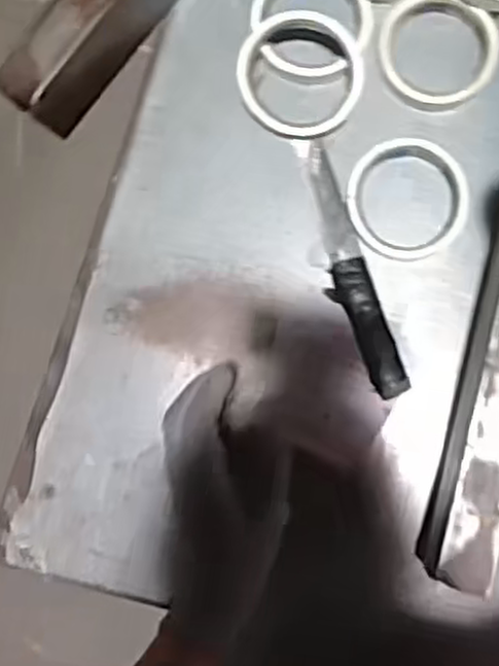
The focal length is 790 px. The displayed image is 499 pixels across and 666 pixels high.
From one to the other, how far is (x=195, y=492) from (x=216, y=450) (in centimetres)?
2.9

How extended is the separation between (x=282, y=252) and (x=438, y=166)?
0.136 meters

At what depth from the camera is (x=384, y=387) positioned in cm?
56.7

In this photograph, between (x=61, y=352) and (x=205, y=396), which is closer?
(x=205, y=396)

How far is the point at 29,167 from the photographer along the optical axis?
4.507ft

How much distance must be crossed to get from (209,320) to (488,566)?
259 mm

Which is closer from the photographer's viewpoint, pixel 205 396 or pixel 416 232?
pixel 205 396

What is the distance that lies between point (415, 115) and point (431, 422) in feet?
0.764

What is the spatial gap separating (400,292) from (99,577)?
0.298 metres

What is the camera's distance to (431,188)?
589 millimetres

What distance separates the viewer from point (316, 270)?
23.13 inches

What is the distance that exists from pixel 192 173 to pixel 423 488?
11.47 inches

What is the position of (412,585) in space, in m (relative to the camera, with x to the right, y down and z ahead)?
(0.119, 0.180, 0.571)

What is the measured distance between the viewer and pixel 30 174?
137.6 centimetres

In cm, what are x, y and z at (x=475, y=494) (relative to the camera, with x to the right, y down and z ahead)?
(14.8, 10.3, 50.2)

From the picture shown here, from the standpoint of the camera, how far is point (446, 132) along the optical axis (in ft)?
1.903

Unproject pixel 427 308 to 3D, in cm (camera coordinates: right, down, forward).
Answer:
(13.7, -2.0, 58.5)

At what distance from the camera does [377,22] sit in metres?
0.576

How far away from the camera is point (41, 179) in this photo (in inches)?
54.44

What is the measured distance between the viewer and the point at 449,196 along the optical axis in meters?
0.587

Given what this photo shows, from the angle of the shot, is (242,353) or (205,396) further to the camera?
(242,353)
